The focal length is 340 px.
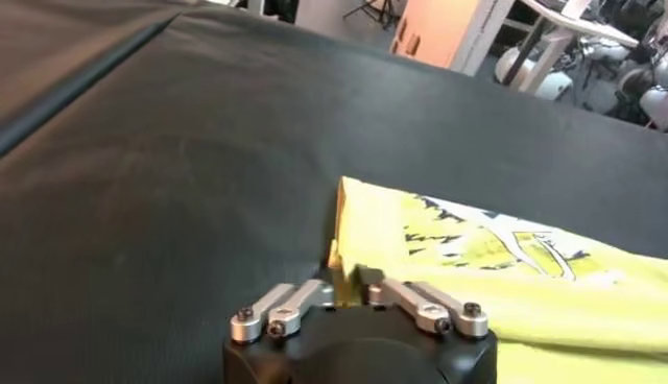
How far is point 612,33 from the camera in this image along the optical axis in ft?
4.097

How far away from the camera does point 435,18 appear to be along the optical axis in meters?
1.326

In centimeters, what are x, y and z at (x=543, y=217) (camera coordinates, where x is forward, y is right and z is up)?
(36.1, 22.1, -2.6)

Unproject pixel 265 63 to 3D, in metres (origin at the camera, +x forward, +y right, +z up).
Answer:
(0.440, -0.089, 0.167)

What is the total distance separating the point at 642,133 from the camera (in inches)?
23.94

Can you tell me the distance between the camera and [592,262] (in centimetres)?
29.7

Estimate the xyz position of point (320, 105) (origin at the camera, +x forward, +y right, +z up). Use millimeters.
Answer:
(402, -16, 102)

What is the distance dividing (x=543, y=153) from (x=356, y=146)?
0.902 feet

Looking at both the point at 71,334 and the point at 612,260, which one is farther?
the point at 612,260

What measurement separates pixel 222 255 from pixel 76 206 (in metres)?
0.105

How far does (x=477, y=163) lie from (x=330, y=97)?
192 mm

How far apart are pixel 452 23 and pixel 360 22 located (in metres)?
2.152

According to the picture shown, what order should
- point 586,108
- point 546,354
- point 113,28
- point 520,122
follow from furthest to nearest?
point 586,108
point 520,122
point 113,28
point 546,354

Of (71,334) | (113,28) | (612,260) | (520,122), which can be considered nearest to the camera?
(71,334)

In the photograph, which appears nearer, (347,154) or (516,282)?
(516,282)

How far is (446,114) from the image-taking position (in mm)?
467

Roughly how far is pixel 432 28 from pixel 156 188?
137.1 centimetres

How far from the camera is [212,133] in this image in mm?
321

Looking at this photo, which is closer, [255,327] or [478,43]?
[255,327]

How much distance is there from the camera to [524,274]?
0.267 metres

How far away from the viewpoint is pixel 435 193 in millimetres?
343

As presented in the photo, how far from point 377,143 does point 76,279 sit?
0.288 metres

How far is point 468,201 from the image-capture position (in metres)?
0.347
